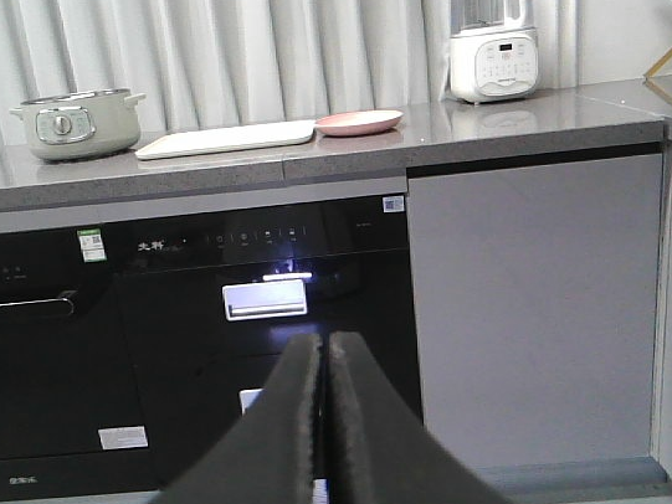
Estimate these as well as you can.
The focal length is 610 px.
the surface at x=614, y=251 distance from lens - 119 cm
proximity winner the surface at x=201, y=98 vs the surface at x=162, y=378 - the surface at x=162, y=378
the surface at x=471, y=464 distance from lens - 137 cm
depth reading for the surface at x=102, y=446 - 136 cm
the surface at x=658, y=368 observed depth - 126 cm
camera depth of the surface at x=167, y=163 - 121 cm
